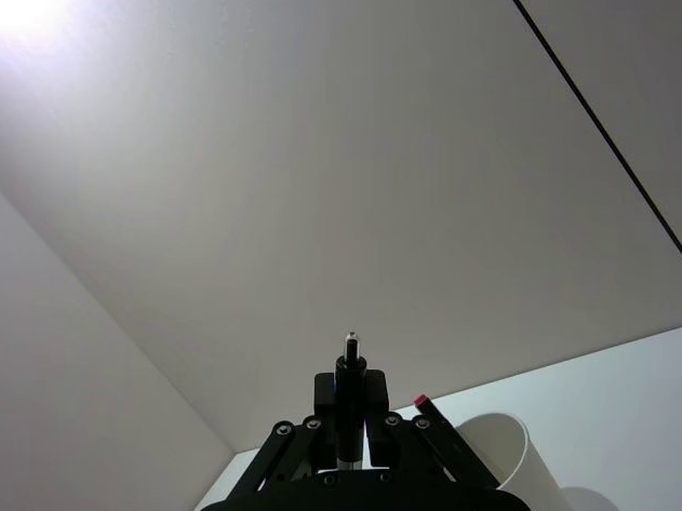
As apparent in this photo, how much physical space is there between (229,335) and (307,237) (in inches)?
10.42

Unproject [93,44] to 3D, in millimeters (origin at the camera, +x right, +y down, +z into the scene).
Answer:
(-341, -290, 581)

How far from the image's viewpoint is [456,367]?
62.0cm

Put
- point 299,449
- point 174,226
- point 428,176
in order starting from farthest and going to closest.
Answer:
point 174,226, point 428,176, point 299,449

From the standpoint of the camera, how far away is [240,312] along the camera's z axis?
712 mm

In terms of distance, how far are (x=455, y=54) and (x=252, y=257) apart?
0.394 meters

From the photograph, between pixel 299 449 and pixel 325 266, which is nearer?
pixel 299 449

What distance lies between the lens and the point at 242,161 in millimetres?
573

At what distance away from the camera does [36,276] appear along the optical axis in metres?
0.752

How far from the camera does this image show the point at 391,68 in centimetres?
47.0

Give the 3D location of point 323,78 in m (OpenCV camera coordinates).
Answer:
(-0.020, -0.207, 0.495)

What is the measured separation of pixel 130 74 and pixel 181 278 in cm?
32.2

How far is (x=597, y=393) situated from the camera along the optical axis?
0.463 meters

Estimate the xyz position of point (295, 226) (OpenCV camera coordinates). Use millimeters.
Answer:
(-64, -41, 599)

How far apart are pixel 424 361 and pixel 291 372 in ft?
0.799

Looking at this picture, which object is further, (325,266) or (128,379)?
(128,379)

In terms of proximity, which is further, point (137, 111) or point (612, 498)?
point (137, 111)

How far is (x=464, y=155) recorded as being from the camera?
0.481 m

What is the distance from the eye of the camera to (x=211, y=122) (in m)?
0.566

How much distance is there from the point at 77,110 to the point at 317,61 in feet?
1.313

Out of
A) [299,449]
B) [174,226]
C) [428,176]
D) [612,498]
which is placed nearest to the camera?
[299,449]

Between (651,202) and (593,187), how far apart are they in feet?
0.195

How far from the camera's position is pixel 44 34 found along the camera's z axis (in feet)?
1.976
